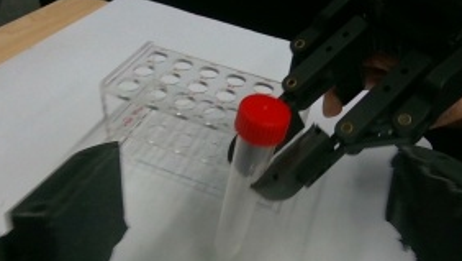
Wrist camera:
The red cap — how wide is it in reality (inches)? Tell me briefly. Answer: Roughly 0.8 inches.
How far away does the red cap sit from the point where this was shot (inches)? Tell me briefly. Answer: About 5.3 inches from the camera.
